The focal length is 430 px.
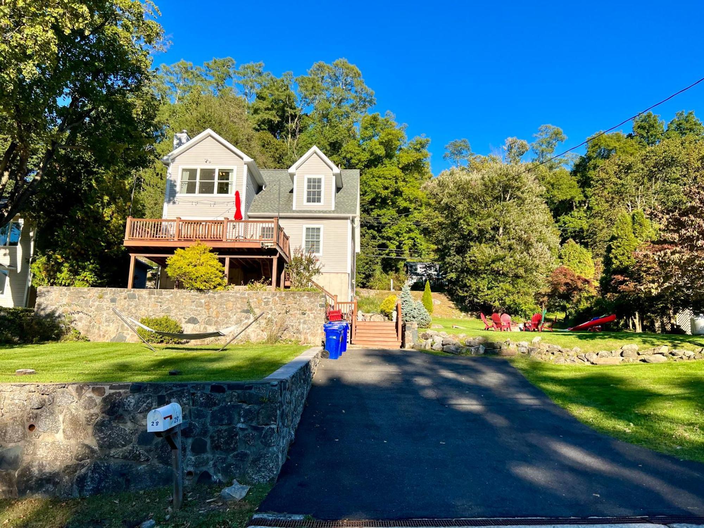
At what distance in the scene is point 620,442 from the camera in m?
6.88

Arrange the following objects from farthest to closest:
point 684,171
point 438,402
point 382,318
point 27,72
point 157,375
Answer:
point 684,171, point 382,318, point 27,72, point 438,402, point 157,375

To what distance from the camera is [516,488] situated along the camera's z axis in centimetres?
536

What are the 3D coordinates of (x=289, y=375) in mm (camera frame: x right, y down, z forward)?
(-969, 1724, 6559)

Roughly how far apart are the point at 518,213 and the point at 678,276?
1459cm

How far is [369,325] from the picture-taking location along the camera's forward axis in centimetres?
1616

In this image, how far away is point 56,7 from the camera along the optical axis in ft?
36.2

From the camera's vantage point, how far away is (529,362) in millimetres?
12984

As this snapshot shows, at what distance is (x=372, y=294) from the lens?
93.7 feet

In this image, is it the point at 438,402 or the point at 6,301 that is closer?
the point at 438,402

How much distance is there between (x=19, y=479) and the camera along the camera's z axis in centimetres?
543

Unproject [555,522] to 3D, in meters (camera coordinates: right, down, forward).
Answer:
(2.15, 2.73, 4.49)

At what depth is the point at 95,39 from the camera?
13633mm

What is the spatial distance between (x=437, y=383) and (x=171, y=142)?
31715 mm

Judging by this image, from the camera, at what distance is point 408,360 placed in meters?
12.6

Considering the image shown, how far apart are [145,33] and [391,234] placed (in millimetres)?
23575

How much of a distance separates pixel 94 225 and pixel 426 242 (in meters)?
24.9

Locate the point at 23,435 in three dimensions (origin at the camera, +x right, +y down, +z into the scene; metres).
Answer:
(-4.26, 2.22, 5.51)

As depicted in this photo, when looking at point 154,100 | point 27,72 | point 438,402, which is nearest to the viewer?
point 438,402

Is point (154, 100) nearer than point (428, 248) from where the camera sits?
Yes

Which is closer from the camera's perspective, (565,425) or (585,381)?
(565,425)

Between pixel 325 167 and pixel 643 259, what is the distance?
46.2 ft

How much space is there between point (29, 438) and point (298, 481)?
139 inches
